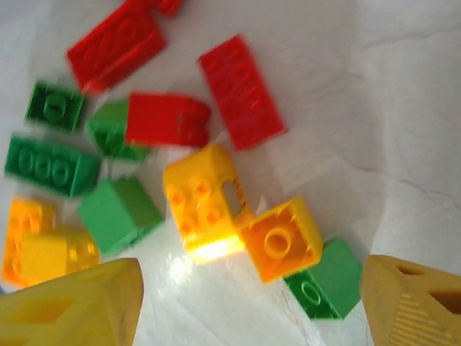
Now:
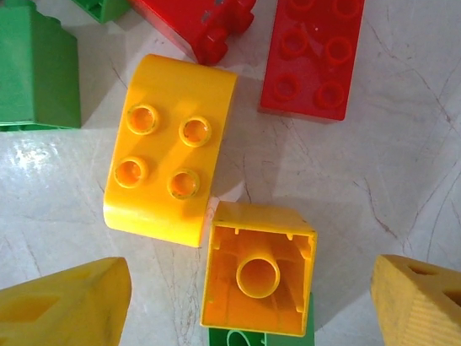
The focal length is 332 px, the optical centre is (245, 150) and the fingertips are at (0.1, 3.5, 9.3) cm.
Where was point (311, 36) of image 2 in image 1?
[237, 99]
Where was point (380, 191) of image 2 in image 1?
[346, 149]
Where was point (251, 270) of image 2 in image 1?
[273, 242]
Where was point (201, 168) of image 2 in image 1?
[216, 203]
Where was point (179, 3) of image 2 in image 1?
[163, 132]
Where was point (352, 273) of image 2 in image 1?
[364, 211]
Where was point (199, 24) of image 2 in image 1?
[177, 133]
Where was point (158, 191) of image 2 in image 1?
[203, 228]
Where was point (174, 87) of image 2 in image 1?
[184, 173]
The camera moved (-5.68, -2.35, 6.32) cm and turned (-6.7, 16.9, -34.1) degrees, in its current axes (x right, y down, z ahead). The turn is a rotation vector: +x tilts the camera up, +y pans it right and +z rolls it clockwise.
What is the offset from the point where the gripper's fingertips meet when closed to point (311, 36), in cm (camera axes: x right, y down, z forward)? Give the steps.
Same point in image 1: (237, 99)
Lens distortion: small
Corrected for the turn = (237, 99) rotated by (6.7, -16.9, 34.1) degrees = (185, 33)
Disparity in x = 185 - 311 = -126 px
Pixels from centre = 185 - 245 = -60 px
Depth = (focal length · move right - pixels from centre · move ahead) / disparity = (332 · (-5.68) - (-60) · 6.32) / (-126) = (-1885.76 - (-379.2)) / (-126) = -1506.56 / (-126) = 12.0 cm
Right of the camera = (x - centre x) · depth / focal length = (311 - 245) · 12.0 / 332 = 2.4 cm
Down from the camera = (y - centre y) · depth / focal length = (36 - 150) · 12.0 / 332 = -4.1 cm
From the fingertips = (right, down, depth) - fingertips = (2.4, -4.1, 12.0) - (0.1, 3.5, 9.3) = (2.3, -7.6, 2.7) cm
Between the fingers? no
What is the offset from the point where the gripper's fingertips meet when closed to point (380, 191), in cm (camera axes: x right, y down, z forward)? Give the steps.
Same point in image 1: (346, 149)
Lens distortion: small
Corrected for the turn = (346, 149) rotated by (6.7, -16.9, 34.1) degrees = (246, 140)
Disparity in x = 246 - 380 = -134 px
Pixels from centre = 246 - 245 = 1 px
Depth = (focal length · move right - pixels from centre · move ahead) / disparity = (332 · (-5.68) - 1 · 6.32) / (-134) = (-1885.76 - 6.32) / (-134) = -1892.08 / (-134) = 14.1 cm
Right of the camera = (x - centre x) · depth / focal length = (380 - 245) · 14.1 / 332 = 5.7 cm
Down from the camera = (y - centre y) · depth / focal length = (191 - 150) · 14.1 / 332 = 1.7 cm
From the fingertips = (right, down, depth) - fingertips = (5.7, 1.7, 14.1) - (0.1, 3.5, 9.3) = (5.6, -1.8, 4.8) cm
Between the fingers? no
